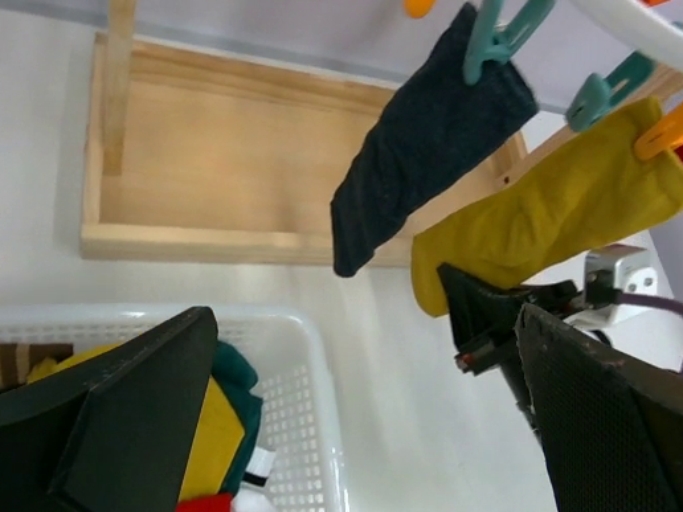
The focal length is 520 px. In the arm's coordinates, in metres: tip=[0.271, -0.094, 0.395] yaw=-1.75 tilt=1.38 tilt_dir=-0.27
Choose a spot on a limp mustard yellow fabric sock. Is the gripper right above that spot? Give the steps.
Limp mustard yellow fabric sock: at (591, 195)
Where the gripper would land: (187, 456)
Error right in the image ≈ 0.192 m
Error up in the image ≈ 0.137 m
Image right, in the arm's axes = (cos(yaw), sin(yaw)) = (cos(-1.75), sin(-1.75)) = (-0.178, -0.984)
Image up, in the arm's axes = (-sin(yaw), cos(yaw)) = (0.984, -0.178)
Move = error right * image right + error up * image up = 0.192 * (-0.178, -0.984) + 0.137 * (0.984, -0.178) = (0.101, -0.213) m
Target = tip + move = (0.271, -0.094) + (0.101, -0.213) = (0.372, -0.307) m
Length of the move = sqrt(0.101^2 + (-0.213)^2) = 0.236 m
Lined up (within 0.02 m)? 0.236 >= 0.02, so no
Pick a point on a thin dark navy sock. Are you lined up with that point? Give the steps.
Thin dark navy sock: at (440, 125)
Where the gripper would land: (187, 456)
Error right in the image ≈ 0.074 m
Error up in the image ≈ 0.147 m
Image right, in the arm's axes = (cos(yaw), sin(yaw)) = (cos(-1.75), sin(-1.75)) = (-0.178, -0.984)
Image up, in the arm's axes = (-sin(yaw), cos(yaw)) = (0.984, -0.178)
Move = error right * image right + error up * image up = 0.074 * (-0.178, -0.984) + 0.147 * (0.984, -0.178) = (0.131, -0.099) m
Target = tip + move = (0.271, -0.094) + (0.131, -0.099) = (0.402, -0.193) m
Length of the move = sqrt(0.131^2 + (-0.099)^2) = 0.164 m
Lined up (within 0.02 m)? 0.164 >= 0.02, so no
